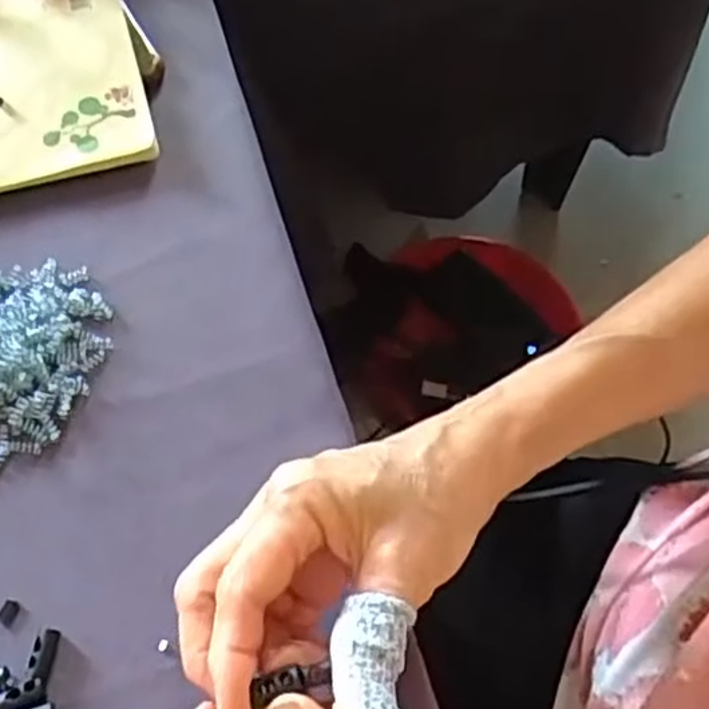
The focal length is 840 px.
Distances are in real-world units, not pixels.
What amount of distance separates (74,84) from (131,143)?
1.99 inches

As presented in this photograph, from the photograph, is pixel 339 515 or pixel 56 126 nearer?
pixel 339 515

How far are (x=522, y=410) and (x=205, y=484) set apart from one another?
5.25 inches

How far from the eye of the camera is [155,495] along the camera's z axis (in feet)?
1.155

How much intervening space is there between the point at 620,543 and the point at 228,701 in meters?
0.232

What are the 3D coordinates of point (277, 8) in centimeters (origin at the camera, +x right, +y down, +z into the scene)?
(-5.3, -23.6, 55.7)

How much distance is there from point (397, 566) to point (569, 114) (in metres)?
0.545

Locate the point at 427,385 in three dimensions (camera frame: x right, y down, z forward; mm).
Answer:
(74, 31, 895)

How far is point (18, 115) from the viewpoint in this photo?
418mm

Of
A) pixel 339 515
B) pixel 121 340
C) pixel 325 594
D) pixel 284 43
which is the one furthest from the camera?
pixel 284 43

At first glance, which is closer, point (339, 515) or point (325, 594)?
point (339, 515)

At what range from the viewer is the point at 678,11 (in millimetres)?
639

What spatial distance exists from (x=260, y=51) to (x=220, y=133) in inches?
7.78

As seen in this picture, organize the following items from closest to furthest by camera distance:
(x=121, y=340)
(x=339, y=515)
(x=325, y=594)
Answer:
(x=339, y=515) → (x=325, y=594) → (x=121, y=340)

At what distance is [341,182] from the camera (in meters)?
0.887

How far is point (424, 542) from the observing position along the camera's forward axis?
284mm

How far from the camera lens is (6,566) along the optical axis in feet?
1.122

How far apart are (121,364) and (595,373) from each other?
0.205 meters

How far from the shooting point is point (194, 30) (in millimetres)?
457

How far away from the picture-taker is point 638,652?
0.364 metres

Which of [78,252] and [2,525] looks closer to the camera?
[2,525]

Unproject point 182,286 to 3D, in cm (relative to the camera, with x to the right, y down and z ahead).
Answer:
(-8.3, -3.3, 39.7)

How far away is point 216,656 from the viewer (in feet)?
0.873
